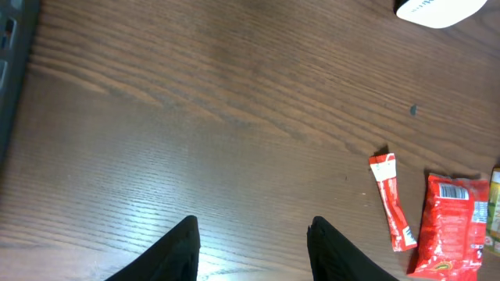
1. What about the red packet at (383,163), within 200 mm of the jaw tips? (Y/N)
N
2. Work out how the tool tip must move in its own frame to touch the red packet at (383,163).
181 mm right / 110 mm down / 229 mm forward
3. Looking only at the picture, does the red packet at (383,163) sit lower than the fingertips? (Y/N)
N
